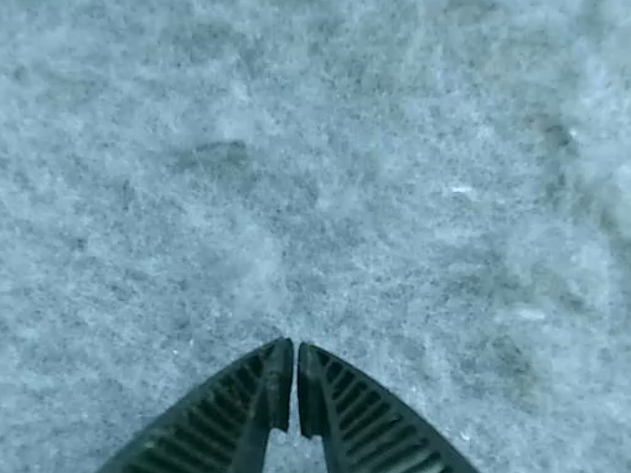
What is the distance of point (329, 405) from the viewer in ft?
0.33

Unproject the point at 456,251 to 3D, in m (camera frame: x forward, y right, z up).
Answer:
(0.133, 0.034, -0.004)

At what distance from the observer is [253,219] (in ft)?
0.46

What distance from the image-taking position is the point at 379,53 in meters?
0.14

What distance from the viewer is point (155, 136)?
5.66 inches

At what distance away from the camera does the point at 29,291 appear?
13.9 centimetres

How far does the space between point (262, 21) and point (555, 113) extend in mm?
78

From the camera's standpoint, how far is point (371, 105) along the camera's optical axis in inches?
5.55

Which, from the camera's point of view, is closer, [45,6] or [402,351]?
[402,351]

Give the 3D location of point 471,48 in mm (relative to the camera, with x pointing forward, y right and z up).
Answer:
(141, 39, 47)

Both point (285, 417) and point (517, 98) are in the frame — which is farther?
point (517, 98)

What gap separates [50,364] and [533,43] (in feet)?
0.47

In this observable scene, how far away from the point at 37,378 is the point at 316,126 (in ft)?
0.30

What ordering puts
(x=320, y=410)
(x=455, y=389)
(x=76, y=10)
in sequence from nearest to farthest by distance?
(x=320, y=410) < (x=455, y=389) < (x=76, y=10)

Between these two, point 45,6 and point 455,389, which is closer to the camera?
point 455,389

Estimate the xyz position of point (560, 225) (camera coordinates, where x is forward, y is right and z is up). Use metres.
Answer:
(0.132, 0.059, 0.003)

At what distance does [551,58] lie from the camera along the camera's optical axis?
13.9cm

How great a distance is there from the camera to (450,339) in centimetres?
13.0

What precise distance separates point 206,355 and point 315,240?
0.04 metres

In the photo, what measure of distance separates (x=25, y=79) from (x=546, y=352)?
0.15 metres

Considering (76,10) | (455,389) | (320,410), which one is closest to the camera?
(320,410)

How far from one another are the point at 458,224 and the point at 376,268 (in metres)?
0.02

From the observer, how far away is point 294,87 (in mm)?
143
